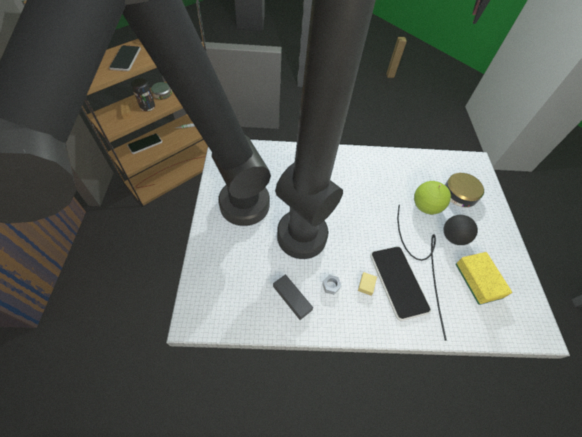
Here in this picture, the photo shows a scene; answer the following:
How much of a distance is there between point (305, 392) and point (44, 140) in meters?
1.302

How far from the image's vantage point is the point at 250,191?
0.659 m

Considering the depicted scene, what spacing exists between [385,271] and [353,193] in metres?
0.209

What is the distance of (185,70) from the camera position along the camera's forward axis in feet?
1.382

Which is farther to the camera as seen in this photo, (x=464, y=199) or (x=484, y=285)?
(x=464, y=199)

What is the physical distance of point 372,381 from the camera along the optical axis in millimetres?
1360

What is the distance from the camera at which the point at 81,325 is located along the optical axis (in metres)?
1.417

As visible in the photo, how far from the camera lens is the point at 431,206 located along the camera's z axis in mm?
739

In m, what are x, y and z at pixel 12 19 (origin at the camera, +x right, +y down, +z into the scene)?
(-0.929, -0.662, 1.129)

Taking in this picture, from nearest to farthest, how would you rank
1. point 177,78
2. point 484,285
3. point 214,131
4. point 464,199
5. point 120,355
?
point 177,78 → point 214,131 → point 484,285 → point 464,199 → point 120,355

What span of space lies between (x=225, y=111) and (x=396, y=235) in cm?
45.7

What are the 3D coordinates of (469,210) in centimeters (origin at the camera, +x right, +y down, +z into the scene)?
(42.0, -1.8, 79.8)

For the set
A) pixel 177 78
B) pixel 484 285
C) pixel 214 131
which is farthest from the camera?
pixel 484 285

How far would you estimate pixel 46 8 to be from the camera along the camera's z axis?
282mm

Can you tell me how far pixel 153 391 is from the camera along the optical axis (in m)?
1.298

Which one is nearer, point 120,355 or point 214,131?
point 214,131

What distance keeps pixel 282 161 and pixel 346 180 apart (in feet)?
0.546

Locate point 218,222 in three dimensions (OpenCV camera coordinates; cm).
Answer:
(-15.9, 0.9, 74.3)

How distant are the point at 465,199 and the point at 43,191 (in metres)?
0.781

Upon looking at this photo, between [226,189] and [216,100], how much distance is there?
0.290m

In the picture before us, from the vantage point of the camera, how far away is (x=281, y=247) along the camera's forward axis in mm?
701

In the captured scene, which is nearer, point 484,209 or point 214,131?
point 214,131

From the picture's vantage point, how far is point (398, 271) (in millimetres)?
693
